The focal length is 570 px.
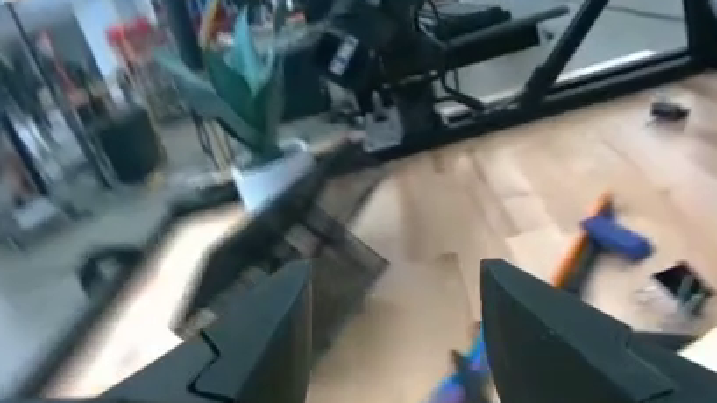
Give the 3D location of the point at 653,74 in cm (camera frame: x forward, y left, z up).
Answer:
(56.5, -29.2, 12.6)

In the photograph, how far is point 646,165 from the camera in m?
0.422

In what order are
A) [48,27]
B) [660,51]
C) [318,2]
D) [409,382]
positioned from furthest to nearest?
[48,27], [660,51], [318,2], [409,382]

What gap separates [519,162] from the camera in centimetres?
48.8

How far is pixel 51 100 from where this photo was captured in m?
3.286

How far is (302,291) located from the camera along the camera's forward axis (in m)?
0.090

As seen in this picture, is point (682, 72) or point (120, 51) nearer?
point (682, 72)

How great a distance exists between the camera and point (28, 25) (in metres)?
3.134

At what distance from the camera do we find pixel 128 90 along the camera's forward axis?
335.6cm

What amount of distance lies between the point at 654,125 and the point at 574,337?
0.460 m

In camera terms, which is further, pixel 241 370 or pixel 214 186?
pixel 214 186

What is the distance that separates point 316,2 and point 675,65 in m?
0.361

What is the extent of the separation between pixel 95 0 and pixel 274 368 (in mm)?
3630

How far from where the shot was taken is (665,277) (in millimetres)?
313

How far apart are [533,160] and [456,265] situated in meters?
0.149

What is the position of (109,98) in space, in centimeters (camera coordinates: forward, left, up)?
(334.9, 149.5, 61.5)

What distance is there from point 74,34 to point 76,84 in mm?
292

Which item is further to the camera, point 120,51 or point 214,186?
point 120,51

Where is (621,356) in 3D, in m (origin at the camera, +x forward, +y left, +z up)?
(0.069, -0.031, -0.018)

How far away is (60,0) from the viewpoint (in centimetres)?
312.9

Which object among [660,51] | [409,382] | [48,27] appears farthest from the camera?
[48,27]

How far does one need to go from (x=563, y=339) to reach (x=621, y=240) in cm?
30.5

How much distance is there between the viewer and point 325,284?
1.325ft
